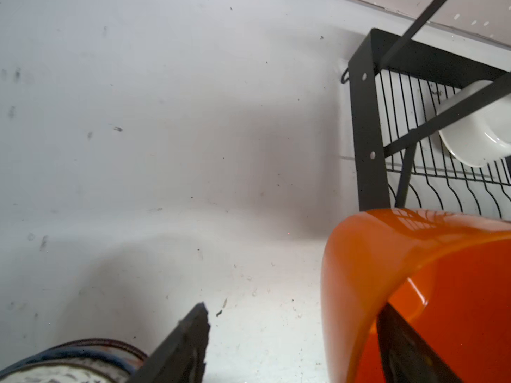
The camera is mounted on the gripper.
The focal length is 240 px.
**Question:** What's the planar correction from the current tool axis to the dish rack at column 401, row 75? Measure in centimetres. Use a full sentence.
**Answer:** To center the dish rack at column 401, row 75 on the tool axis, the gripper moves 18.2 cm right and 5.2 cm up.

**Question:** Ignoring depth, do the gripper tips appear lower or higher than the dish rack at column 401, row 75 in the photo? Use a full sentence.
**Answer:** The gripper tips are lower in the photo.

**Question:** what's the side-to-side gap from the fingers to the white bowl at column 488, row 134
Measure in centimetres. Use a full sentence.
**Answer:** The left/right gap between the gripper fingers and the white bowl at column 488, row 134 measures 25.2 cm right.

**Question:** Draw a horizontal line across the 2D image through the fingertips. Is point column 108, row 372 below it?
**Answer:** Yes.

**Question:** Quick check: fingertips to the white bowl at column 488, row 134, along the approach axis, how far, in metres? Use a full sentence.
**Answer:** The forward offset of the white bowl at column 488, row 134 from the gripper's fingertips along the tool axis is 0.225 m.

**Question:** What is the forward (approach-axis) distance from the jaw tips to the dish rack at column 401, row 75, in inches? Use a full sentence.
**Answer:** The gripper's remaining advance to be level with the dish rack at column 401, row 75 is 13.6 in.

